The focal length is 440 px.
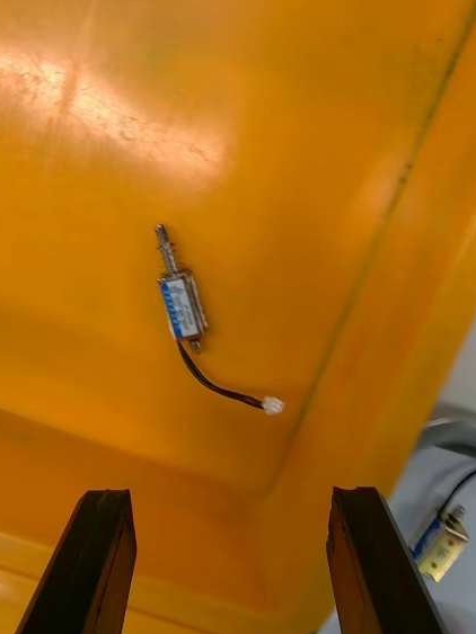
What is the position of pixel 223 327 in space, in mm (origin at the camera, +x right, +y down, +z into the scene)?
(-7, 5, 214)

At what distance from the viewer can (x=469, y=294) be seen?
0.142 m

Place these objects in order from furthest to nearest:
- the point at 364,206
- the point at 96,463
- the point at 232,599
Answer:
the point at 96,463
the point at 364,206
the point at 232,599

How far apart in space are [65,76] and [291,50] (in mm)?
98

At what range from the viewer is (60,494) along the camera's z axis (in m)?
0.193

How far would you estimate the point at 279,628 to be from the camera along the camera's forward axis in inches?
6.93

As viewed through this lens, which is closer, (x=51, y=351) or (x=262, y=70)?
(x=262, y=70)

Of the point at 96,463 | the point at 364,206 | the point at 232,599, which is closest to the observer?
the point at 232,599

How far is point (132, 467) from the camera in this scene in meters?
0.225

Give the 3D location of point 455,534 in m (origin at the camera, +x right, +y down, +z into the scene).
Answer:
(0.108, 0.108, 0.224)

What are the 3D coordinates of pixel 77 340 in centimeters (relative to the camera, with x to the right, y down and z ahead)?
(-7.8, 1.1, 21.6)

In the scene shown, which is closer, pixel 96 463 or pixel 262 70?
pixel 262 70

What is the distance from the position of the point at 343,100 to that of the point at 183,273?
0.337 ft

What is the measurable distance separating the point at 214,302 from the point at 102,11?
134 millimetres

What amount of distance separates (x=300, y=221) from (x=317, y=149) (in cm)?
3.2

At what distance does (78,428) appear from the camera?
0.228m

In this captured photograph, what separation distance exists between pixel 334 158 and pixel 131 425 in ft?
0.531

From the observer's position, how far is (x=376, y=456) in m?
0.157

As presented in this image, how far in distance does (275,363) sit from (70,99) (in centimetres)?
15.2

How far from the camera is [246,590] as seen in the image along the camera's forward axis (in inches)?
7.17

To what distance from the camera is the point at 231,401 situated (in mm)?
223

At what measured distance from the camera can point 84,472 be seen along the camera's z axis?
211mm

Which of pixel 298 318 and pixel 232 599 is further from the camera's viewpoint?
pixel 298 318
